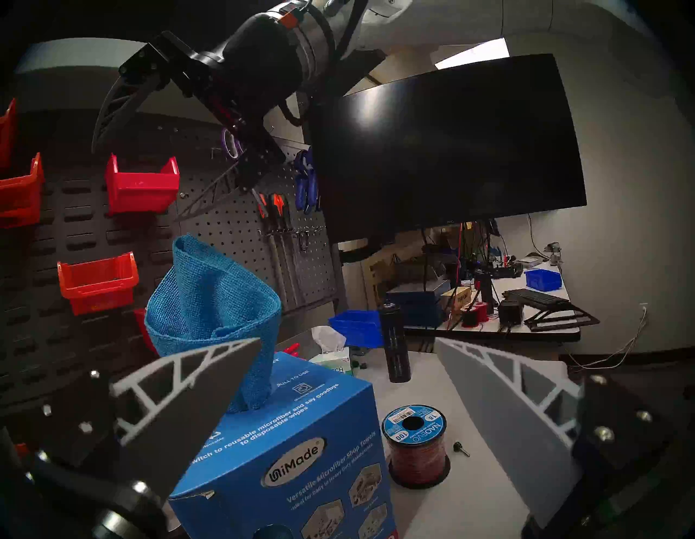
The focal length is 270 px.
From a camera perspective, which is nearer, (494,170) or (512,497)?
(512,497)

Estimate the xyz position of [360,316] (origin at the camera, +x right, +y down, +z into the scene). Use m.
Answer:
(0.047, 0.150, 0.844)

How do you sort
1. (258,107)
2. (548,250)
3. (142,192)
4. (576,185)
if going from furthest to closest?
(548,250) > (576,185) > (142,192) > (258,107)

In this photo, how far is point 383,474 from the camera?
0.248 metres

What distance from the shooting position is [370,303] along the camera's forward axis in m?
1.235

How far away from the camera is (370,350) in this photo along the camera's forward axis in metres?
0.922

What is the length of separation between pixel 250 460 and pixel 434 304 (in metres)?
0.905

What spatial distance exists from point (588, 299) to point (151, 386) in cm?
246.0

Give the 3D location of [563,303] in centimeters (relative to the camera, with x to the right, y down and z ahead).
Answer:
(71.1, 10.9, 78.0)

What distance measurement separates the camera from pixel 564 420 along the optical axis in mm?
57

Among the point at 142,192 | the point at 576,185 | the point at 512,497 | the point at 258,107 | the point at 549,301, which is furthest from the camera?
the point at 549,301

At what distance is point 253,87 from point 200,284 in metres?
0.160

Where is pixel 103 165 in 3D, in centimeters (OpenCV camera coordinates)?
(-45.9, -19.8, 41.0)

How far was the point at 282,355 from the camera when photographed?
350 mm

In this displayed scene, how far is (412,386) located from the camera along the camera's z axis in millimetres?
647

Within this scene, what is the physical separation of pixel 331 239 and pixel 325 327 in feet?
0.855

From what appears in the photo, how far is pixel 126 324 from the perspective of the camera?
43.1 centimetres

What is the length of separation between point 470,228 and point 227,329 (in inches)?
61.93

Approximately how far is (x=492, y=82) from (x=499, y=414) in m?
0.678

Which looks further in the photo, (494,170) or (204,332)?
(494,170)

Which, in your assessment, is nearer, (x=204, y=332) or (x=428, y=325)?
(x=204, y=332)

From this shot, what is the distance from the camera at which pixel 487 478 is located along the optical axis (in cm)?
33.4

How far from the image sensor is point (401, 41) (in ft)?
0.777
